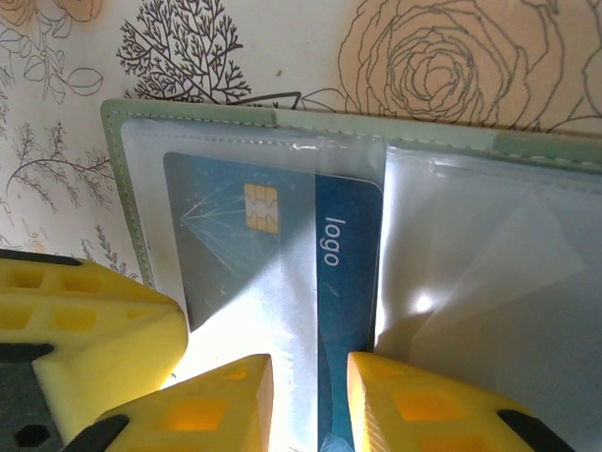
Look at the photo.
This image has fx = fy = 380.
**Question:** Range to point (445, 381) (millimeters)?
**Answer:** 73 millimeters

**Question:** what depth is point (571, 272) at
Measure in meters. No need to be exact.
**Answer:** 0.06 meters

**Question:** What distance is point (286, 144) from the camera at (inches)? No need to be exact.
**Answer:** 3 inches

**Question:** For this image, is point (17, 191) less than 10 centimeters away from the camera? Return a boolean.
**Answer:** false

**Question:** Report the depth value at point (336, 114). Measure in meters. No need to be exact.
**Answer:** 0.08 meters

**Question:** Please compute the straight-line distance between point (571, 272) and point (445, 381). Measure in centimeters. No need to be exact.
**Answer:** 3 centimeters

